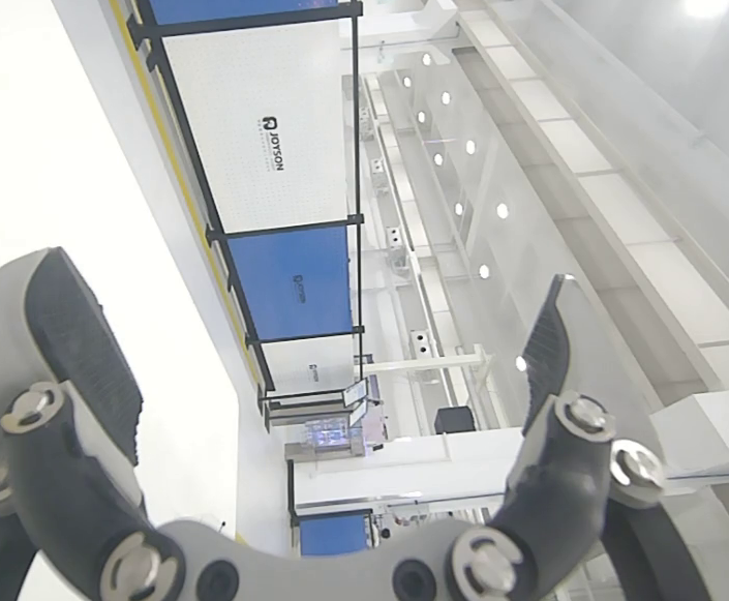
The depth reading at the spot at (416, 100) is 7.41 meters.
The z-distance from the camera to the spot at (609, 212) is 4.57 meters.
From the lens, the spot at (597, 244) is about 5.04 meters away.
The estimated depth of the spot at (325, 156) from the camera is 2.50 meters.
